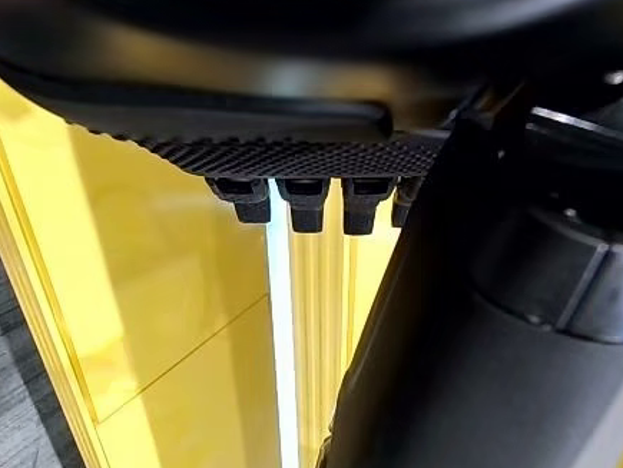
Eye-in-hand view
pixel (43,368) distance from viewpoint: 76 centimetres.
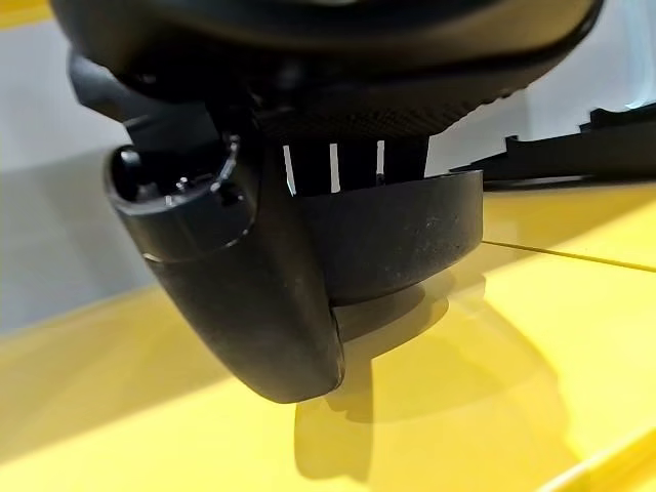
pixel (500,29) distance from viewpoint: 5 centimetres.
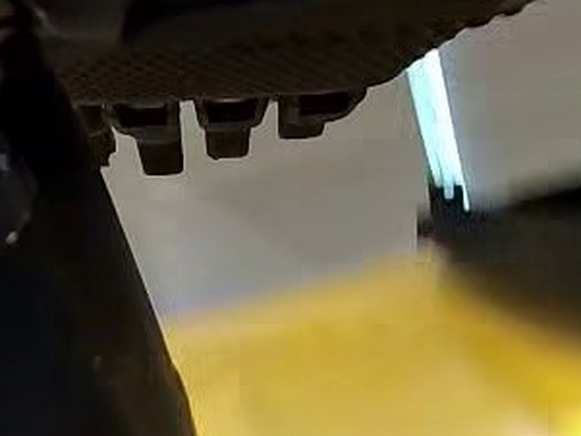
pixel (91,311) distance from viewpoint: 6 centimetres.
